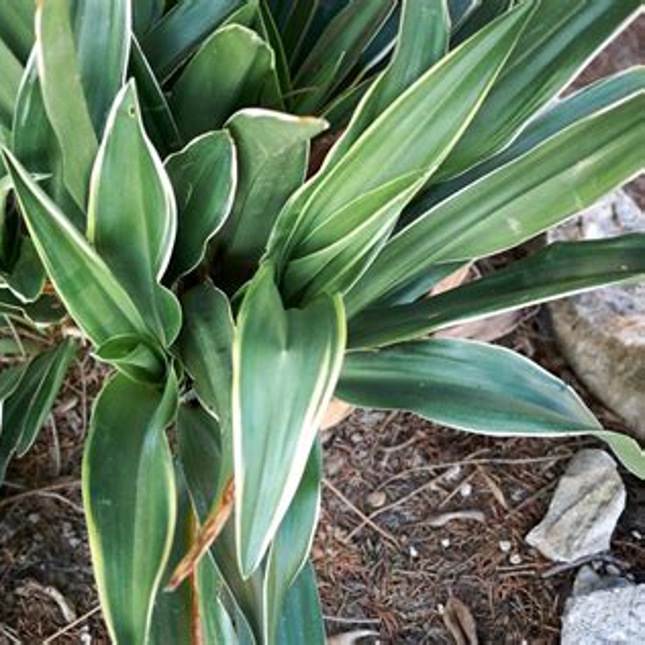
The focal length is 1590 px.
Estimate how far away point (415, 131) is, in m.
1.071
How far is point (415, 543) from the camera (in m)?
1.396
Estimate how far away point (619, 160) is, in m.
1.092
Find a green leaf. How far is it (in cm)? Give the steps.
Location: (278, 405)
Opposite edges: (250, 572), (270, 266)
Apparent span = √((270 − 250)² + (572 − 266)²) = 307 px
True span ≈ 19.3 cm
Depth = focal length × true span ÷ apparent span = 1590 × 19.3 ÷ 307 = 100.0 cm
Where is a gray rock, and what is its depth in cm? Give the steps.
Location: (582, 509)
Opposite edges: (554, 560), (609, 456)
Apparent span = √((609 − 554)² + (560 − 456)²) = 118 px
True span ≈ 10.3 cm
Depth = focal length × true span ÷ apparent span = 1590 × 10.3 ÷ 118 = 138.8 cm
